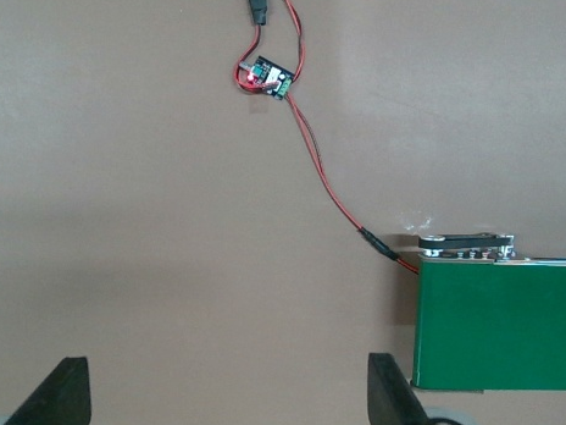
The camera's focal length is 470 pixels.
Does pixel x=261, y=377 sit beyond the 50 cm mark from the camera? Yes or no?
yes
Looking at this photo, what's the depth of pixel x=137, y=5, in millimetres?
540
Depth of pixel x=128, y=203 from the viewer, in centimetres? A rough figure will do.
58
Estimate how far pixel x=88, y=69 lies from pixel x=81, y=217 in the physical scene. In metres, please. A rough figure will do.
0.18
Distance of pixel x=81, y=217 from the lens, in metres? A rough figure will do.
0.57
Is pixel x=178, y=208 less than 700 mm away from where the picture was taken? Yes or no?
yes
